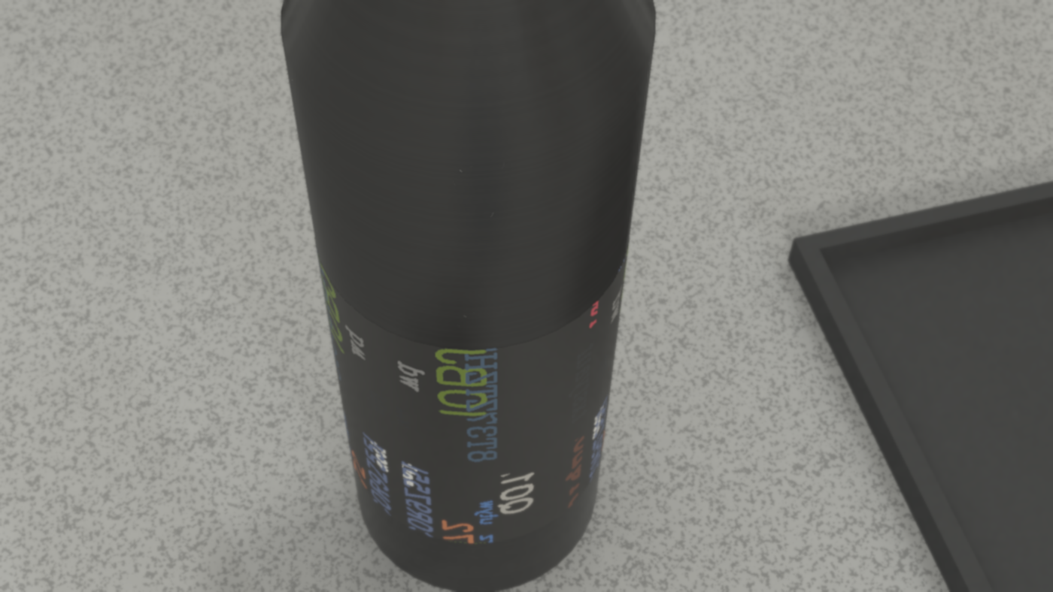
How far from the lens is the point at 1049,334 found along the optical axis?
1.842ft

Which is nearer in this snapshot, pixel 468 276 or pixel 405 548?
pixel 468 276

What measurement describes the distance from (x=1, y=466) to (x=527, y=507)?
0.206m

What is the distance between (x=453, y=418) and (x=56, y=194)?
27.7 cm

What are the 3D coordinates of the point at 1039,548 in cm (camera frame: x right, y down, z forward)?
(18.3, 9.0, 50.7)

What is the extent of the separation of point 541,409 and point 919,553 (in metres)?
0.182

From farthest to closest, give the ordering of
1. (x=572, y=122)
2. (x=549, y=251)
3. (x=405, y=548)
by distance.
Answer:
1. (x=405, y=548)
2. (x=549, y=251)
3. (x=572, y=122)

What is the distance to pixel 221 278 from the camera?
0.573 metres

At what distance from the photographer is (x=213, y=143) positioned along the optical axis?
61.5cm

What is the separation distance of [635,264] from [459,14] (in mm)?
297

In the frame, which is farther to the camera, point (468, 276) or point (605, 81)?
point (468, 276)

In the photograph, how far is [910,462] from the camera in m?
0.513

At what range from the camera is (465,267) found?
1.118ft

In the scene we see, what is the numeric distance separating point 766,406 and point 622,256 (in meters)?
0.180

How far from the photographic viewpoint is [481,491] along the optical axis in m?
0.435

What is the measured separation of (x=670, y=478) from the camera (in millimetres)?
524

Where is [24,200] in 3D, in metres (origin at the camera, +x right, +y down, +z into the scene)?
(-0.210, -0.040, 0.595)

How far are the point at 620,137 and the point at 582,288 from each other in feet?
0.169

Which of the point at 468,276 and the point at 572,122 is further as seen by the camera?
the point at 468,276

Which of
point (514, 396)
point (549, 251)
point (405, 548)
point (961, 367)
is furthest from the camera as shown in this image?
point (961, 367)

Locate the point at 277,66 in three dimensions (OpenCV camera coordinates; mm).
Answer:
(-113, -104, 643)

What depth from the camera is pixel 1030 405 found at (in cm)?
54.2

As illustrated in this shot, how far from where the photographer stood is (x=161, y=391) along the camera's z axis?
54.2cm
